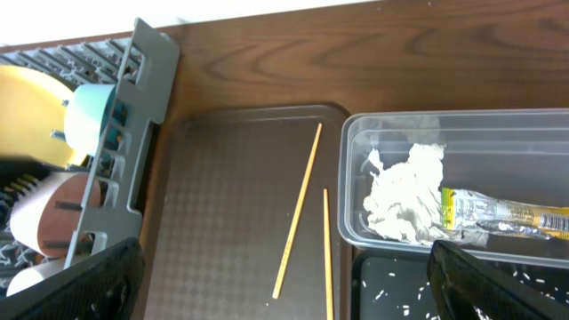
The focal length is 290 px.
Input: How far ahead of the fingertips, along the gripper's axis, is the longer chopstick seen at column 316, row 138?
Output: 312mm.
Input: Work out how far left or right the longer chopstick seen at column 316, row 138 is from the claw.
Output: 47mm right.
